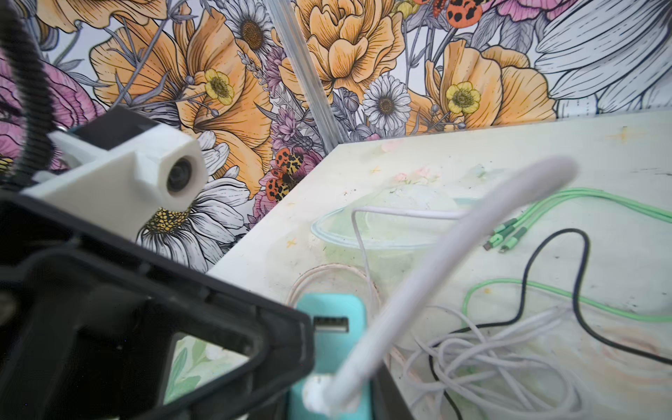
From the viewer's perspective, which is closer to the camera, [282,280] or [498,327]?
[498,327]

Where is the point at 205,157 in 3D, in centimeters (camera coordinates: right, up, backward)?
(-26.2, 12.9, -49.8)

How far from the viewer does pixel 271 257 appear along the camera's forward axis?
1.368 feet

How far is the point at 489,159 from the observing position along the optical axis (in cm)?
35.7

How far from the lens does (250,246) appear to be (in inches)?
18.58

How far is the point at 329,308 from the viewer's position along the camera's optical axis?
0.274 ft

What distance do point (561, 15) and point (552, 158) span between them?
0.185 m

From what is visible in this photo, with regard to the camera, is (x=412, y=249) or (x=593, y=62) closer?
(x=412, y=249)

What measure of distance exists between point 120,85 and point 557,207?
2.117ft

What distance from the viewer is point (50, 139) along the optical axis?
0.103 metres

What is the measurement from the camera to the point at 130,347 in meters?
0.104

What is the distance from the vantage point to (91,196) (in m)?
0.096

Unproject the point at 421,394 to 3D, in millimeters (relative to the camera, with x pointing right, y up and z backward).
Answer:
(26, -45, -66)

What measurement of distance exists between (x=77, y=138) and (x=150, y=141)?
2.8 cm

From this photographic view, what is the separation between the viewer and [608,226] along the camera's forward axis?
8.65 inches

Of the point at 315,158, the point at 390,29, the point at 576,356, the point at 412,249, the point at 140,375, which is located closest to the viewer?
the point at 140,375

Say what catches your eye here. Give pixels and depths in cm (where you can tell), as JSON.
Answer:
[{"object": "teal charger plug", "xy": [329, 345], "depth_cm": 7.7}, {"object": "white cable", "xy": [454, 247]}]

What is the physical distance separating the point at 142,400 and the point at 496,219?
5.68 inches
